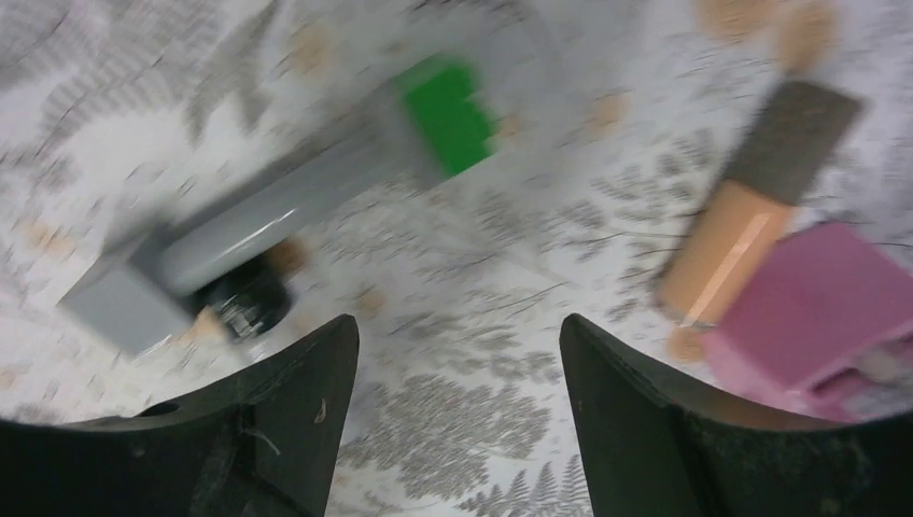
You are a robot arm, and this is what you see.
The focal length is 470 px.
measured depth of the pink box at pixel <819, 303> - 220 mm
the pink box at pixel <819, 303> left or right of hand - Right
